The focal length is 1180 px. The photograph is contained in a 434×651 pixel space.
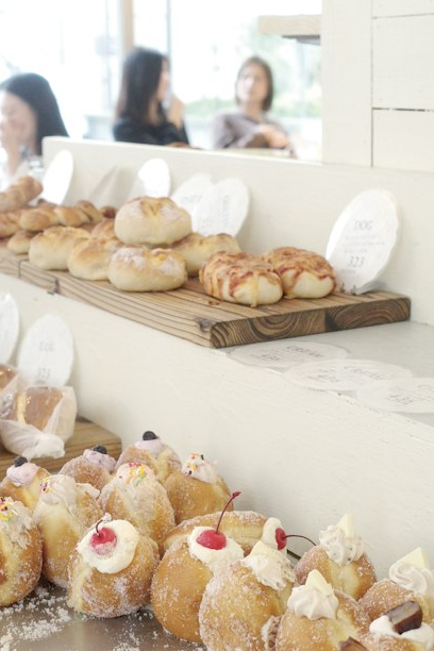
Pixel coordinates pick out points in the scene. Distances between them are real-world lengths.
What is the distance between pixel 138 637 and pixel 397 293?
715 mm

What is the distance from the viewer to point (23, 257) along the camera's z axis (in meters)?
2.22

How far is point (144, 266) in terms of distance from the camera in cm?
180

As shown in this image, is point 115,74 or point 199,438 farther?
point 115,74

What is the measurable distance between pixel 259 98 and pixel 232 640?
5086 mm

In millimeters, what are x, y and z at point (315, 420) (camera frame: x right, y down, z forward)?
(112, 109, 1352)

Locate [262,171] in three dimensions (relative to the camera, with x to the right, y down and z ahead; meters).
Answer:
(0.08, -0.26, 2.02)

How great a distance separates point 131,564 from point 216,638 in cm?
15

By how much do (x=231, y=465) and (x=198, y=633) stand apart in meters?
0.39

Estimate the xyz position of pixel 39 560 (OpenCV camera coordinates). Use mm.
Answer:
(-194, 257, 1286)

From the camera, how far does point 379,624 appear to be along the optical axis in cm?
100

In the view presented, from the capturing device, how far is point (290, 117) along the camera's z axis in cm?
734

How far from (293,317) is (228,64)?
5.96 metres

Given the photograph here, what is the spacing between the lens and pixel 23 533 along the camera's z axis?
127cm

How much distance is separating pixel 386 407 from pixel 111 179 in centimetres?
136

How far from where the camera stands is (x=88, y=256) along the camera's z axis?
75.9 inches

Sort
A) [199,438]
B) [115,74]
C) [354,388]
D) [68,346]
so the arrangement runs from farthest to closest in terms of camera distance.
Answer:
[115,74] > [68,346] > [199,438] > [354,388]

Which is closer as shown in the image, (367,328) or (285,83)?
(367,328)

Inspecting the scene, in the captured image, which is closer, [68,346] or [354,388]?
[354,388]

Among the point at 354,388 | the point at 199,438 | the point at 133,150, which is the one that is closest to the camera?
the point at 354,388

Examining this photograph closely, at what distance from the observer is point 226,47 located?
7313 millimetres

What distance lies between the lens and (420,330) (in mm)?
1649

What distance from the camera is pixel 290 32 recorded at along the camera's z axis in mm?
2117
